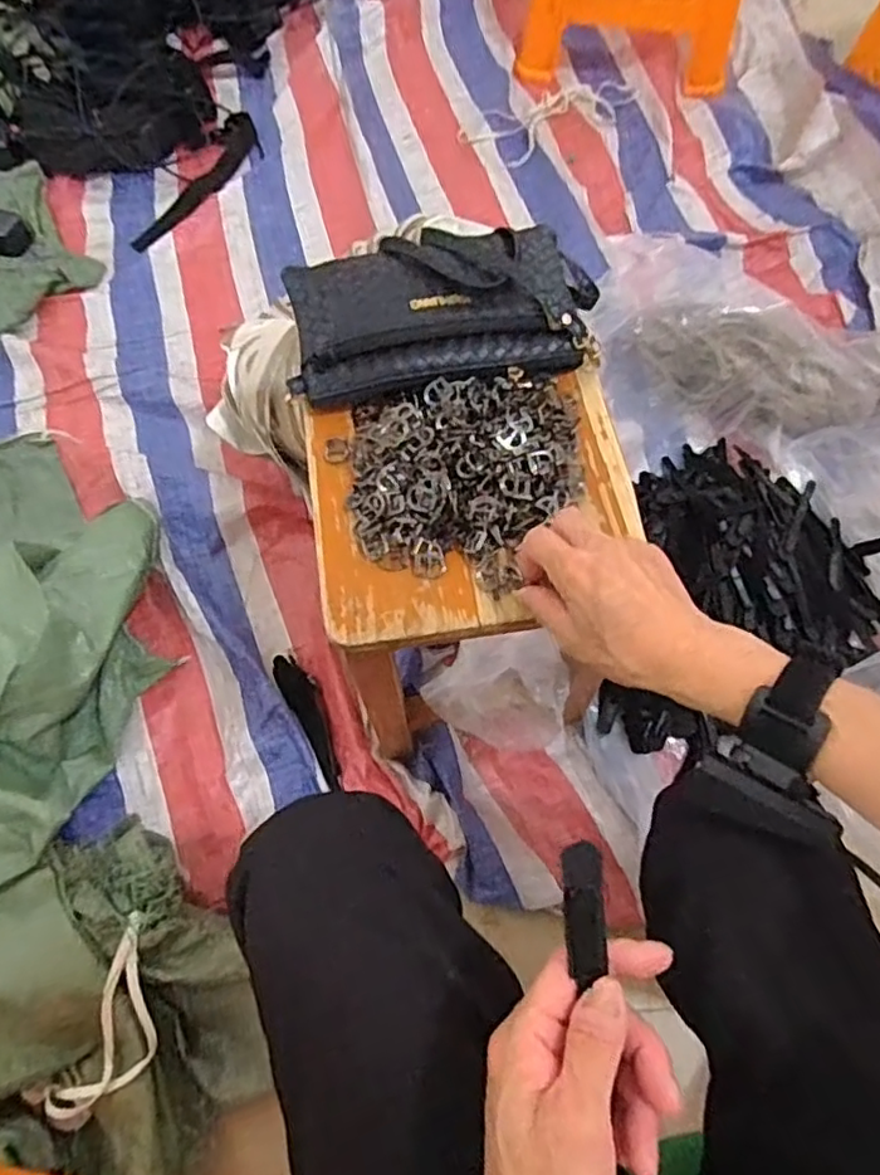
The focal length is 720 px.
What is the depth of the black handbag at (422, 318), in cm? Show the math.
Endpoints: (298, 337), (597, 289)
Physical size ≈ 23.0 cm
Apparent size = √((597 - 298)² + (337 - 289)²) = 303 px
Distance = focal length · physical size / apparent size = 720 · 23.0 / 303 = 54.7 cm
